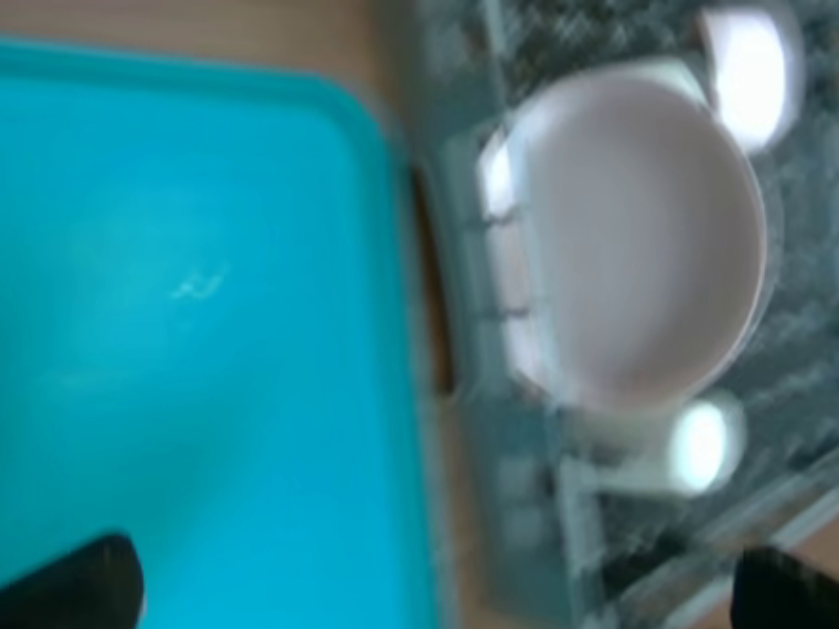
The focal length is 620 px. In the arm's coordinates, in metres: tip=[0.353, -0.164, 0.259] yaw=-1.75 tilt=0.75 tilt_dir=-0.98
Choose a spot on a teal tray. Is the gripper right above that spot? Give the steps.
Teal tray: at (117, 324)
Going straight down, the gripper lands at: (150, 424)
Error right in the image ≈ -0.016 m
Error up in the image ≈ 0.051 m
Image right, in the arm's axes = (cos(yaw), sin(yaw)) = (cos(-1.75), sin(-1.75)) = (-0.178, -0.984)
Image up, in the arm's axes = (-sin(yaw), cos(yaw)) = (0.984, -0.178)
Move = error right × image right + error up × image up = -0.016 × (-0.178, -0.984) + 0.051 × (0.984, -0.178) = (0.053, 0.007) m
Goal = tip + move = (0.353, -0.164) + (0.053, 0.007) = (0.406, -0.157) m
Distance to move = √(0.053² + 0.007²) = 0.053 m
Lined up (within 0.02 m)? 0.053 ≥ 0.02, so no
